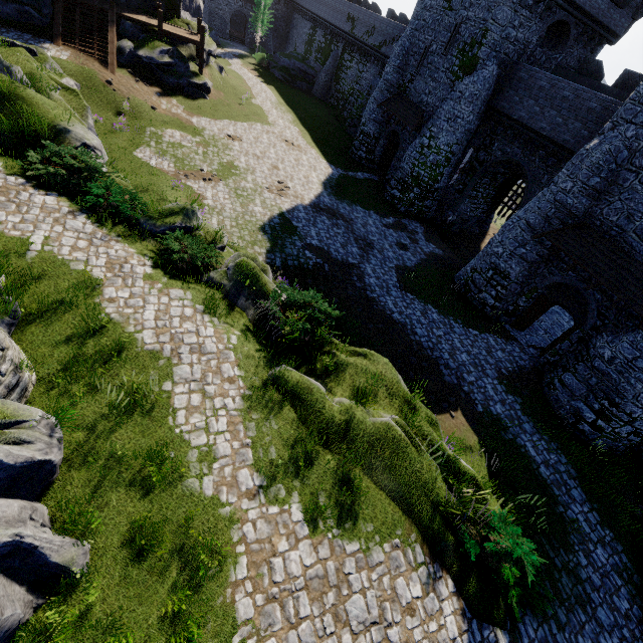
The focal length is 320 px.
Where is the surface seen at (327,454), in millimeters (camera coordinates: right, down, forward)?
(133, 3206, 7742)

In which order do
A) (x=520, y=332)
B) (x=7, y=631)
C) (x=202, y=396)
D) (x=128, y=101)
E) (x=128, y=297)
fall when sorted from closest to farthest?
(x=7, y=631) → (x=202, y=396) → (x=128, y=297) → (x=520, y=332) → (x=128, y=101)

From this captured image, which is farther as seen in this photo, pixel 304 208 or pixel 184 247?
pixel 304 208

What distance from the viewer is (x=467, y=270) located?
20406 millimetres

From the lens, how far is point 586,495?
498 inches

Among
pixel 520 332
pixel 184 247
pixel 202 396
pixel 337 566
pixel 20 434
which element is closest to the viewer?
pixel 20 434

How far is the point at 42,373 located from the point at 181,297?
3655 mm

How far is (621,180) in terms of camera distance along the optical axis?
46.9 feet

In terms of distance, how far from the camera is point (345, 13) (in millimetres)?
39688

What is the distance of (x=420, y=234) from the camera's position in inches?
971

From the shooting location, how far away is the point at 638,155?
13750 millimetres

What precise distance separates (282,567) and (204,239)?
10.6 m

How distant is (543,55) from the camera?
22969 mm

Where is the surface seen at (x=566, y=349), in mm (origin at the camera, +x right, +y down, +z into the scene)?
(12377, 1398, 16266)

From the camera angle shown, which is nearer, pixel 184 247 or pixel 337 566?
pixel 337 566

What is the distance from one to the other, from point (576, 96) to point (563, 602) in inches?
933

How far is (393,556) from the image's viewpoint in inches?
269

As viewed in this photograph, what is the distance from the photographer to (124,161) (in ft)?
57.5

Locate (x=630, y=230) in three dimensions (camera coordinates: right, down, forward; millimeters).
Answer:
(13498, -3973, 14047)

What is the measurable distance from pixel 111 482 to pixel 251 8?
232 feet

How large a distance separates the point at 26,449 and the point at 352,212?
21.8 m

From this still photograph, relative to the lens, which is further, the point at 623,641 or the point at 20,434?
the point at 623,641

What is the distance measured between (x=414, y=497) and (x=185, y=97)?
3169 cm
